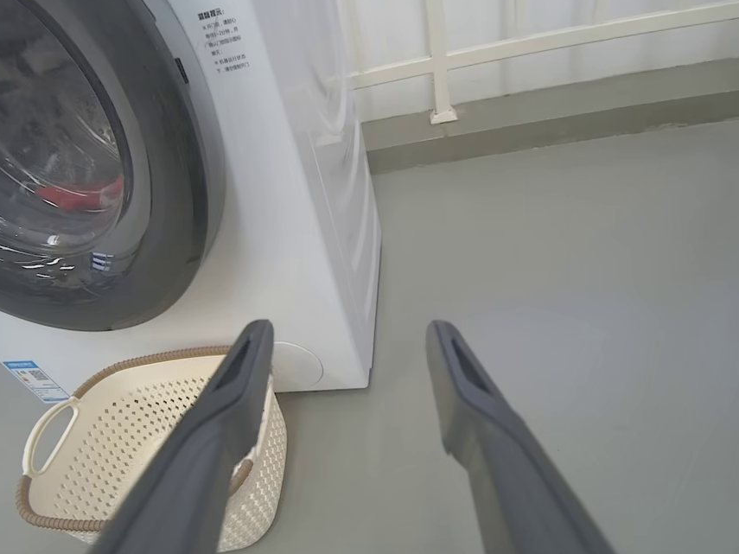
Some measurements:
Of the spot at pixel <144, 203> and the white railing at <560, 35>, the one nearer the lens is the spot at pixel <144, 203>.
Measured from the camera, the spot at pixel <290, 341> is 0.52 m away.
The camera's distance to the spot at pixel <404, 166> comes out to 1.10 m.
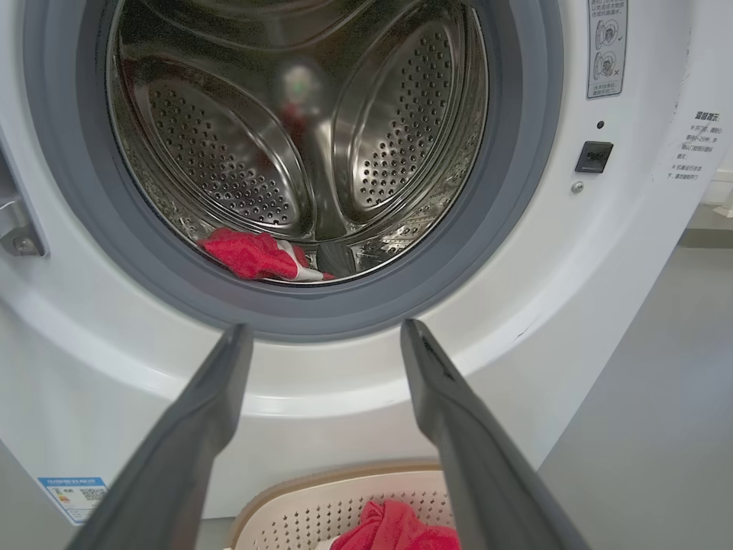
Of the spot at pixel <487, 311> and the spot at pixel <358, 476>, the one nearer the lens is the spot at pixel <487, 311>.
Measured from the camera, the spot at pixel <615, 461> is 0.56 m away.
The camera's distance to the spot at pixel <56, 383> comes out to 0.27 m.
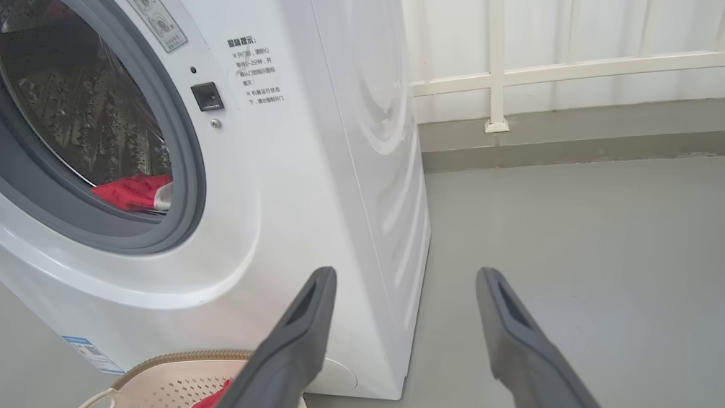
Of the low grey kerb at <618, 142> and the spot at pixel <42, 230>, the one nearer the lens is the spot at pixel <42, 230>.
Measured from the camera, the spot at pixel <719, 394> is 0.38 m away.
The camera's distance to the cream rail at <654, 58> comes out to 0.83 m.
